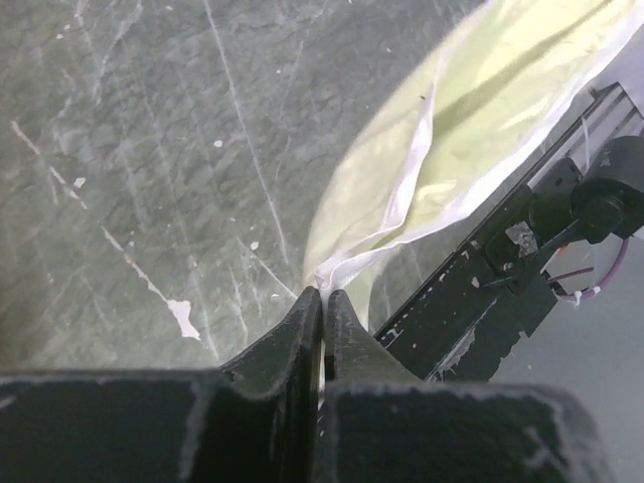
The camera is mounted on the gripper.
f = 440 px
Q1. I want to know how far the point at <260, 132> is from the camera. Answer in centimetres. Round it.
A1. About 40 centimetres.

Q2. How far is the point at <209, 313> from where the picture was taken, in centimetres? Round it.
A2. Its depth is about 36 centimetres.

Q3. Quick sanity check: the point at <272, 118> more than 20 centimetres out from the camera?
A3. Yes

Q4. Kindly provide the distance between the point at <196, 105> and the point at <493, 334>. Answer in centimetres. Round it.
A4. About 37 centimetres, straight-line.

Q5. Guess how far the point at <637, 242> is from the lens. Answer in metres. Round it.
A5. Its depth is about 0.56 metres.

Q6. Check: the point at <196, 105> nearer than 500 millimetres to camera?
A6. Yes

